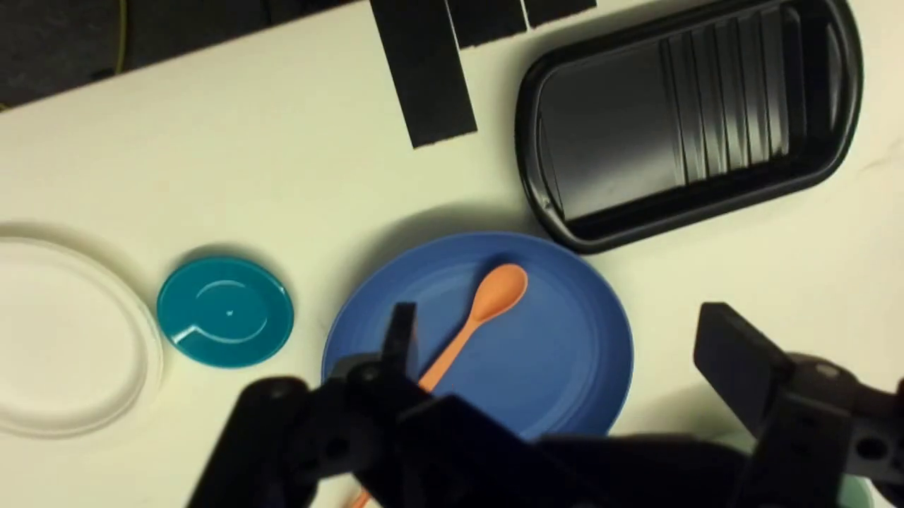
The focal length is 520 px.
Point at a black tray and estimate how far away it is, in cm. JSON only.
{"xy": [607, 134], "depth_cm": 39.7}
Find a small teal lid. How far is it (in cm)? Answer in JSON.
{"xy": [226, 311], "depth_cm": 40.2}
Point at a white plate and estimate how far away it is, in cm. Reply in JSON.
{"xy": [64, 339], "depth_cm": 40.1}
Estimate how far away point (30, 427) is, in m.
0.416
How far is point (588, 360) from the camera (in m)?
0.451
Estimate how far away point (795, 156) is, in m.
0.420
